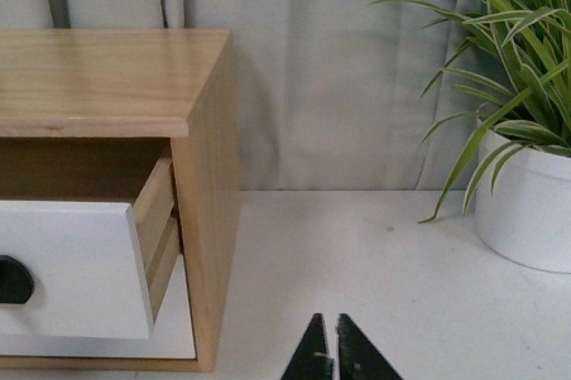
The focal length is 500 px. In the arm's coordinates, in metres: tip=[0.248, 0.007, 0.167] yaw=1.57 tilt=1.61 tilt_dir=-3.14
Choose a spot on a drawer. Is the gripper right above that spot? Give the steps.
Drawer: pixel (81, 208)
Spot straight below the gripper: below the image
Error right in the image: about -0.095 m
Error up in the image: about 0.117 m
Image right, in the arm's axes = (cos(yaw), sin(yaw)) = (cos(1.57), sin(1.57)) = (0.001, 1.000)
Image up, in the arm's axes = (-sin(yaw), cos(yaw)) = (-1.000, 0.001)
Move = error right * image right + error up * image up = -0.095 * (0.001, 1.000) + 0.117 * (-1.000, 0.001) = (-0.117, -0.095) m
Target = tip + move = (0.248, 0.007) + (-0.117, -0.095) = (0.131, -0.088) m
Length of the move = sqrt((-0.117)^2 + (-0.095)^2) = 0.151 m
Lined up (within 0.02 m)? 0.151 >= 0.02, so no
